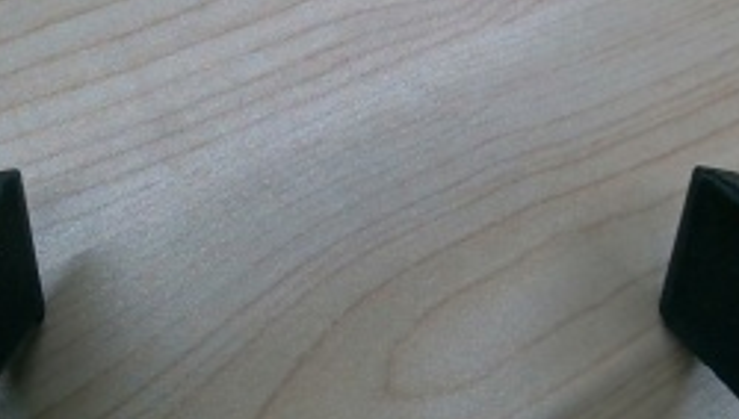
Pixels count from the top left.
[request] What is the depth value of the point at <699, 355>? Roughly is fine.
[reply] Approximately 10 cm.
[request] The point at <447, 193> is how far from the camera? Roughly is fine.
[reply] Approximately 11 cm.
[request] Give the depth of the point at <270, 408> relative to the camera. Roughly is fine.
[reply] Approximately 9 cm.
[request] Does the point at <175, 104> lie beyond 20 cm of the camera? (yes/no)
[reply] No.
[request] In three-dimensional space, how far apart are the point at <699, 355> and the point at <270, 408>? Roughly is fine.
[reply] Approximately 6 cm.
